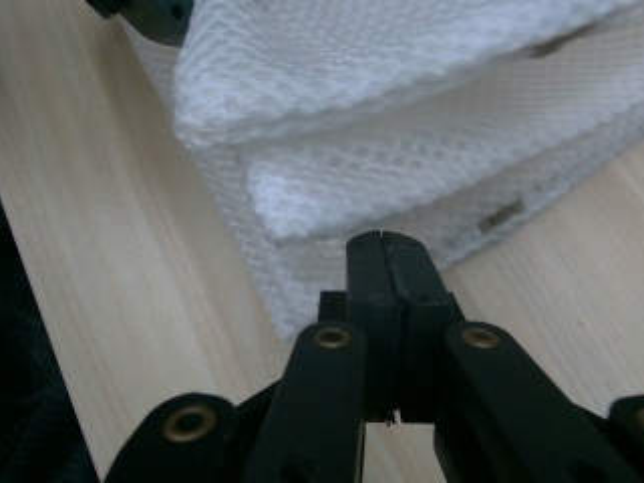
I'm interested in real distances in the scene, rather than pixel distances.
point-to-point distance the spot at 542,162–the spot at 228,373: 11.9 cm.
the spot at 9,300 range from camera: 16.8 cm.
depth reading for the spot at 240,69: 7.7 cm.
the spot at 240,69 ↔ the spot at 258,379 distance: 9.4 cm.
range the spot at 51,254 to the spot at 9,300: 3.2 cm.
more distant: the spot at 258,379 or the spot at 276,216: The spot at 258,379.
estimated depth of the spot at 228,373: 13.8 cm.
camera range to the spot at 51,254: 15.5 cm.
